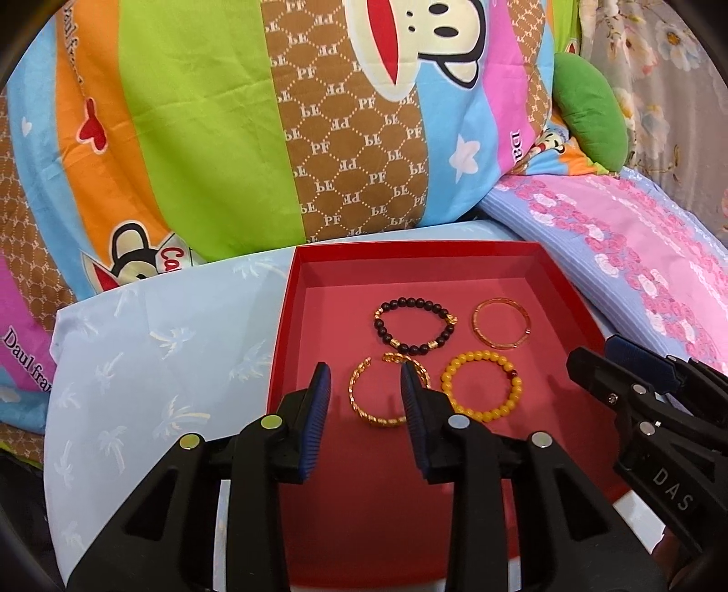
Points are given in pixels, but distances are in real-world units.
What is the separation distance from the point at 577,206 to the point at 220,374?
1.657ft

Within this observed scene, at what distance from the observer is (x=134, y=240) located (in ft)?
0.755

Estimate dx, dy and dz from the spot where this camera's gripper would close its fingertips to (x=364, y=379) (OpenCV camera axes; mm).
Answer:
(1, 26, 69)

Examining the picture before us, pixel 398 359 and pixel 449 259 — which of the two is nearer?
pixel 398 359

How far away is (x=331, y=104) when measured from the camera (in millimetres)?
212

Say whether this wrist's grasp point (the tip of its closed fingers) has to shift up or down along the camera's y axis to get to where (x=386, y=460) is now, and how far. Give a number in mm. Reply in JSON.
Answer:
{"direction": "down", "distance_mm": 70}

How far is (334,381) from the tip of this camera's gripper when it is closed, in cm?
7.6

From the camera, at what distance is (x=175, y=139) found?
17.9cm

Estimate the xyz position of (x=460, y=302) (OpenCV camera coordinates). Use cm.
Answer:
(8.9, 0.6, 25.0)

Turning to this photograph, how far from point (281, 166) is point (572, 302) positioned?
0.293 meters

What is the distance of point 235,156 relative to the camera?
216 millimetres

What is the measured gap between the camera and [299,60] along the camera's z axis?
0.179m

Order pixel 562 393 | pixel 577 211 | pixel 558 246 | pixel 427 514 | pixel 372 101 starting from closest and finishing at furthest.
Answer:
pixel 427 514 < pixel 562 393 < pixel 372 101 < pixel 558 246 < pixel 577 211

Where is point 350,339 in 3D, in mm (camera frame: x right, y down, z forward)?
(-11, 35, 224)

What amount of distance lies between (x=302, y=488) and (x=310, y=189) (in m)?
0.254

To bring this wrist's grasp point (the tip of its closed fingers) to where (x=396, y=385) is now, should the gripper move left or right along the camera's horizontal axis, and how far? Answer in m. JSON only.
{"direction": "right", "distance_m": 0.023}

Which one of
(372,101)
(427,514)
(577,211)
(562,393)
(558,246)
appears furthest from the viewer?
(577,211)

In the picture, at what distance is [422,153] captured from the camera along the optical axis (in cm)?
26.5

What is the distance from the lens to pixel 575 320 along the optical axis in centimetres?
19.0

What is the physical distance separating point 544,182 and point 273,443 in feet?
1.659

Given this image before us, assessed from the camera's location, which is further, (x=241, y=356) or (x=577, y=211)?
(x=577, y=211)

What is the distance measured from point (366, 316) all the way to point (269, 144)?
183 mm

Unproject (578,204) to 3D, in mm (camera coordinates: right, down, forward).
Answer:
(335, -142, 326)

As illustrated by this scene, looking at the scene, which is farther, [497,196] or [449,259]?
[497,196]

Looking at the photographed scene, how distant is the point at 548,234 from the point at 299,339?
29.3 centimetres

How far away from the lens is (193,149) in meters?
0.193

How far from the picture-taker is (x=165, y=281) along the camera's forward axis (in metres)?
0.243
